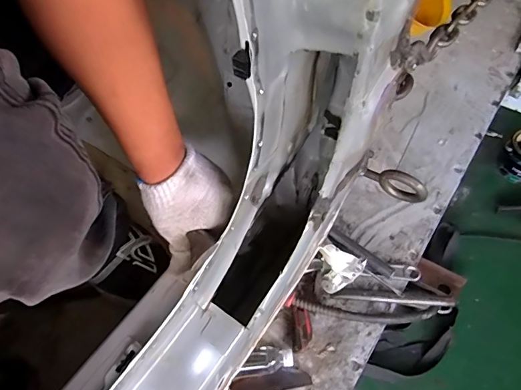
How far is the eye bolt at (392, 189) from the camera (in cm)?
60.5
